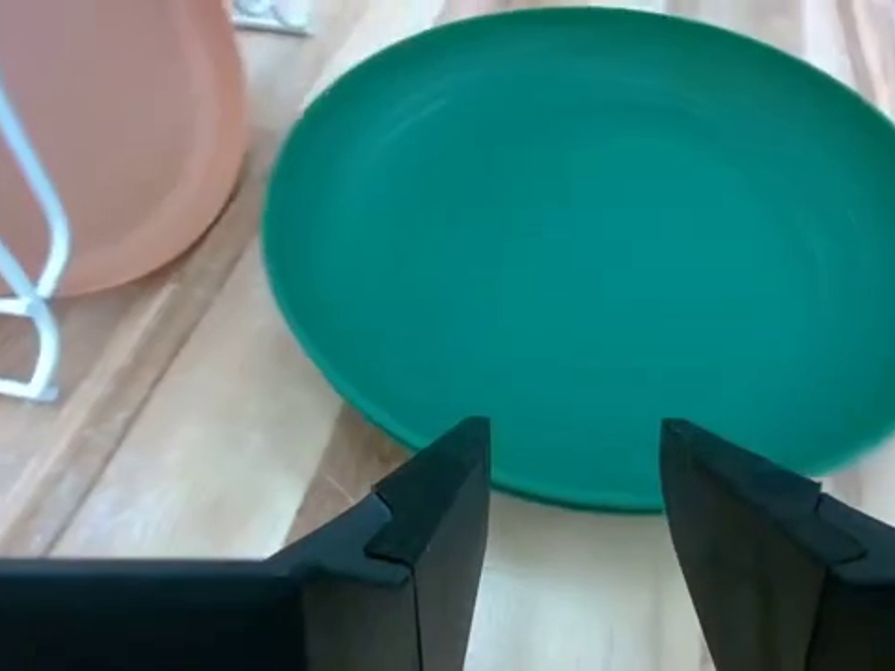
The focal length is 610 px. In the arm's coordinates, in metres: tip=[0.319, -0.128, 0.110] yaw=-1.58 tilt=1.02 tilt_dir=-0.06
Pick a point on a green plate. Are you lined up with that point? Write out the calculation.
Green plate: at (614, 233)
Going straight down, the gripper lands at: (526, 605)
Offset right in the picture: about 0.037 m
Offset up in the picture: about 0.147 m
Picture right, in the arm's axes = (cos(yaw), sin(yaw)) = (cos(-1.58), sin(-1.58)) = (-0.009, -1.000)
Picture up, in the arm's axes = (-sin(yaw), cos(yaw)) = (1.000, -0.009)
Move = offset right * picture right + offset up * picture up = 0.037 * (-0.009, -1.000) + 0.147 * (1.000, -0.009) = (0.147, -0.038) m
New position = tip + move = (0.319, -0.128) + (0.147, -0.038) = (0.466, -0.166) m
Distance to move = sqrt(0.147^2 + (-0.038)^2) = 0.152 m
Lined up (within 0.02 m)? 0.152 >= 0.02, so no
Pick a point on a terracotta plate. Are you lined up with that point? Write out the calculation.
Terracotta plate: at (122, 75)
Going straight down, the gripper lands at: (526, 605)
Offset right in the picture: about -0.177 m
Offset up in the picture: about 0.191 m
Picture right, in the arm's axes = (cos(yaw), sin(yaw)) = (cos(-1.58), sin(-1.58)) = (-0.009, -1.000)
Picture up, in the arm's axes = (-sin(yaw), cos(yaw)) = (1.000, -0.009)
Move = offset right * picture right + offset up * picture up = -0.177 * (-0.009, -1.000) + 0.191 * (1.000, -0.009) = (0.193, 0.175) m
New position = tip + move = (0.319, -0.128) + (0.193, 0.175) = (0.512, 0.047) m
Distance to move = sqrt(0.193^2 + 0.175^2) = 0.261 m
Lined up (within 0.02 m)? 0.261 >= 0.02, so no
